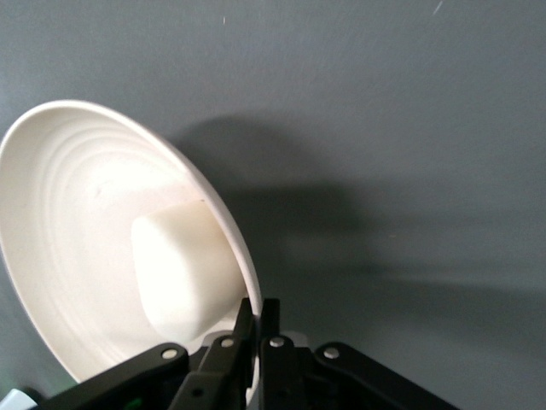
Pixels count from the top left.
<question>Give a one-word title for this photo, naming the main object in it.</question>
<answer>Bowl</answer>
<question>Which one's further back, the plate at pixel (68, 205) or the point at pixel (182, 273)?</question>
<answer>the plate</answer>
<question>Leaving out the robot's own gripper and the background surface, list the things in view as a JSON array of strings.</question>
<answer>["white bowl", "cream rounded object", "white object at the bottom left edge"]</answer>
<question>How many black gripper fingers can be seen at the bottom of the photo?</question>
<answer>There are two black gripper fingers.</answer>
